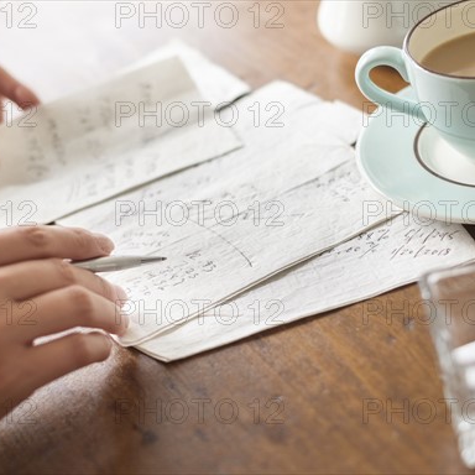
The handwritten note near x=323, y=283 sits 65.4cm from the camera.
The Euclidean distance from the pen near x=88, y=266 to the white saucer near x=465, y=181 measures 19.5cm.
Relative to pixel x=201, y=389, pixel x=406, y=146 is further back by 9.5cm.
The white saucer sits 67.5cm from the camera.
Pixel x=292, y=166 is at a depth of 75.3cm.
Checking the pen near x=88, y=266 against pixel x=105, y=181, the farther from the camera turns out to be pixel x=105, y=181.
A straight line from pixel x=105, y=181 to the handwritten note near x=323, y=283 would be 18.5cm long.
